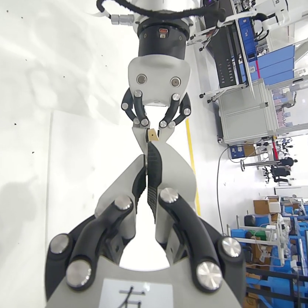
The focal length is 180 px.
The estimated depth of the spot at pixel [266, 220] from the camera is 4.0 m.
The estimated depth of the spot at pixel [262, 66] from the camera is 6.1 m.
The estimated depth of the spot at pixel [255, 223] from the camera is 3.9 m.
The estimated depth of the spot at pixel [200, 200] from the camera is 2.3 m.
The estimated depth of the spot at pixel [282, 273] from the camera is 2.0 m.
